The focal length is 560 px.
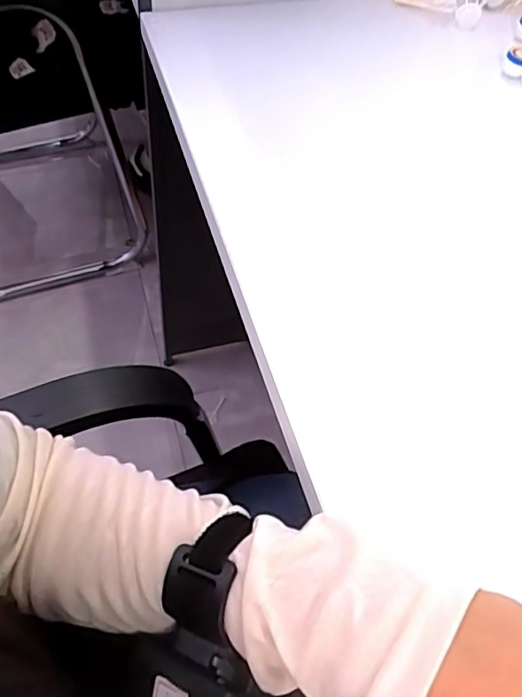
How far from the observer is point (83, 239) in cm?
155.0

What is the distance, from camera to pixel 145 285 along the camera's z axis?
138.4 cm

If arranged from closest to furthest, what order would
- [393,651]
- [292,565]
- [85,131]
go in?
[393,651] < [292,565] < [85,131]

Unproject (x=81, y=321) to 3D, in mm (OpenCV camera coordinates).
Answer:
(-441, -68, 1355)

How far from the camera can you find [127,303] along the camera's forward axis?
137.8 cm

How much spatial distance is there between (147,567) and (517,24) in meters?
0.66

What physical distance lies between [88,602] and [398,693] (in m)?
0.16

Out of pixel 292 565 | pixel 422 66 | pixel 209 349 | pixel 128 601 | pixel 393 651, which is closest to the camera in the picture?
pixel 393 651

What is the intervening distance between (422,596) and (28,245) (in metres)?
1.50

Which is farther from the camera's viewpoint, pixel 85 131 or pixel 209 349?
pixel 85 131

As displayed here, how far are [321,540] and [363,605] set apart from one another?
3.8 centimetres

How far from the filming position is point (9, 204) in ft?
4.99

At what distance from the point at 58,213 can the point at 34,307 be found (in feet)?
1.25

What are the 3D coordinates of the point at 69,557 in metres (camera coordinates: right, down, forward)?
(-0.102, 0.110, 0.303)

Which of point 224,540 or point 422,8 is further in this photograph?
point 422,8

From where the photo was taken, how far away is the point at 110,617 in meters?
0.30

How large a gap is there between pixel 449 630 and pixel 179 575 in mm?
123

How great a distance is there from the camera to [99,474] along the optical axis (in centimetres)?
33.0

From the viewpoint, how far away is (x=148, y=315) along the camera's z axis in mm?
1389

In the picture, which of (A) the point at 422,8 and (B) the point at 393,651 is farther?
(A) the point at 422,8

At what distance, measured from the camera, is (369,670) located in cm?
23.6

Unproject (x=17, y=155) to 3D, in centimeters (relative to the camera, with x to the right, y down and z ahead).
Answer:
(-72.5, -57.3, 159.2)

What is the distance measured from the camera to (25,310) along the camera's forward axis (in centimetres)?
131.6
